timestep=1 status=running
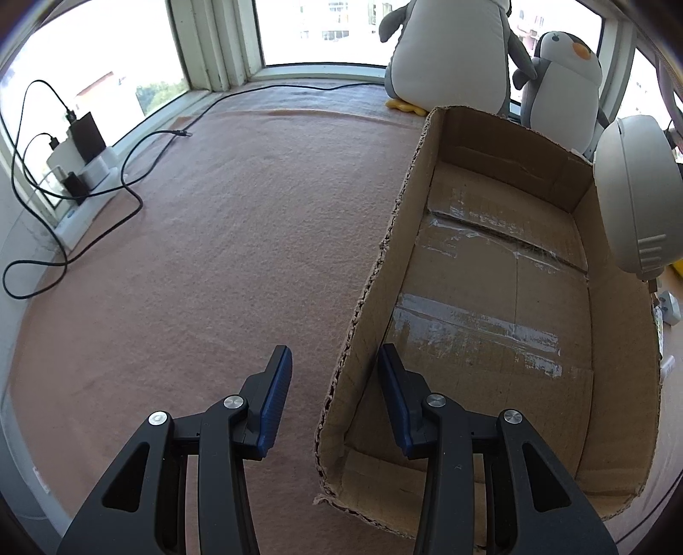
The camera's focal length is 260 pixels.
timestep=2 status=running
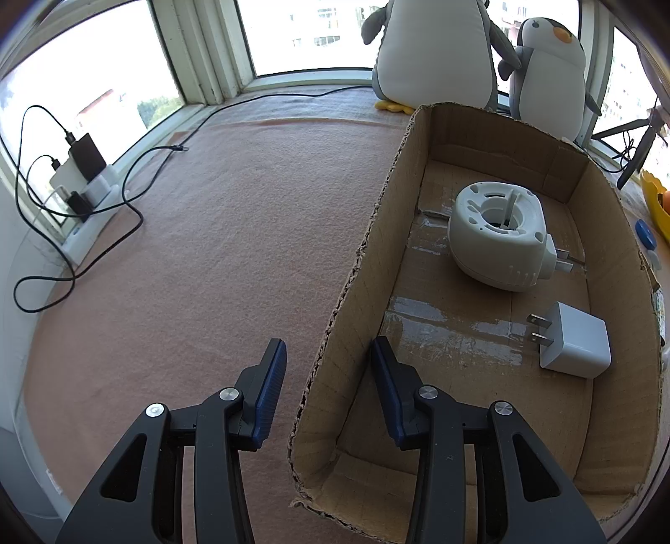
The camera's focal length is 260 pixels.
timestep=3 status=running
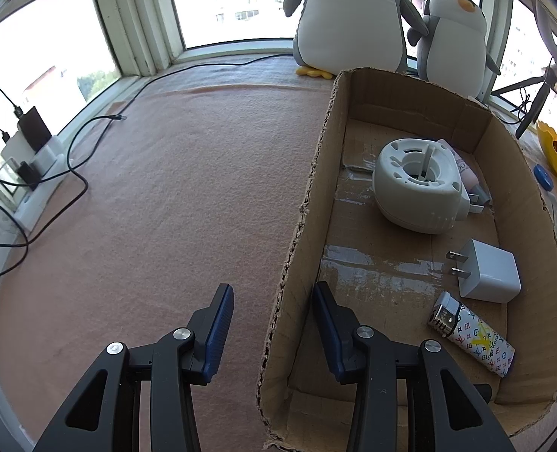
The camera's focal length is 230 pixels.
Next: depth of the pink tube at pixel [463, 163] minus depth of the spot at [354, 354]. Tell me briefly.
Around 7.6cm, I think.
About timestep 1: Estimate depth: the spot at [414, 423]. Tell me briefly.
The depth is 7.1cm.
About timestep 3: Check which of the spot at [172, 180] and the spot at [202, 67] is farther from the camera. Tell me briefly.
I'd go with the spot at [202, 67].
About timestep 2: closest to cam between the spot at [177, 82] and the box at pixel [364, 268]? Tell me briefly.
The box at pixel [364, 268] is closest.
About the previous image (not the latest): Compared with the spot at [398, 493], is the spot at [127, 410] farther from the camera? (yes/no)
Yes
